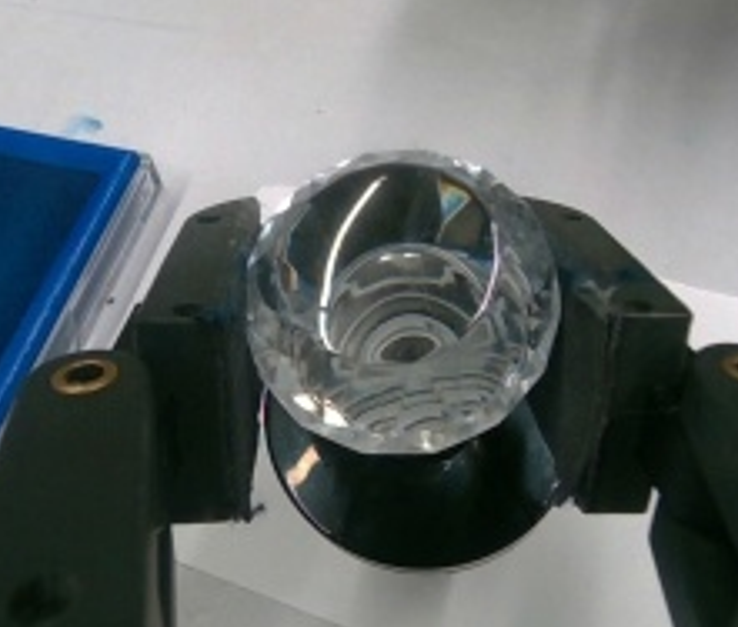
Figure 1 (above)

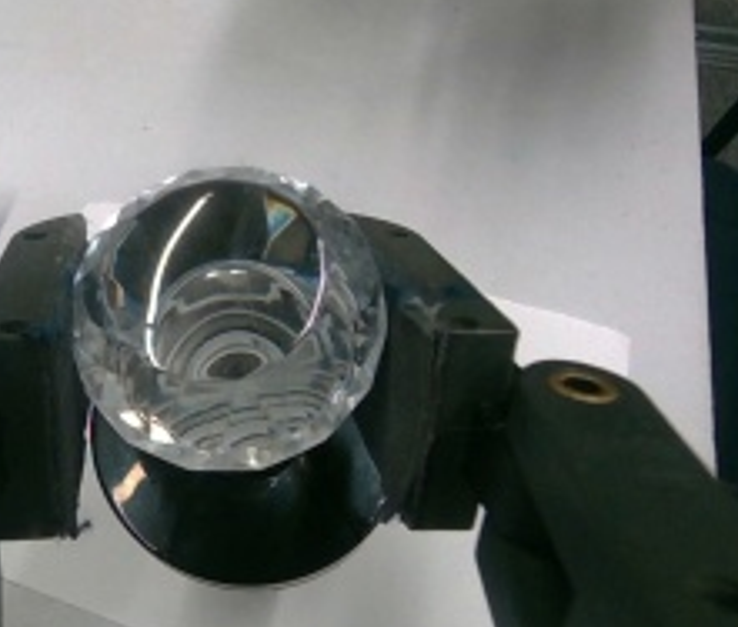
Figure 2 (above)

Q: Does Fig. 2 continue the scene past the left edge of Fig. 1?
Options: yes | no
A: no
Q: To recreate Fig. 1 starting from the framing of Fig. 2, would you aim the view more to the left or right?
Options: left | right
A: left
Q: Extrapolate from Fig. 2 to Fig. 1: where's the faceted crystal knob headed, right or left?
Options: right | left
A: right
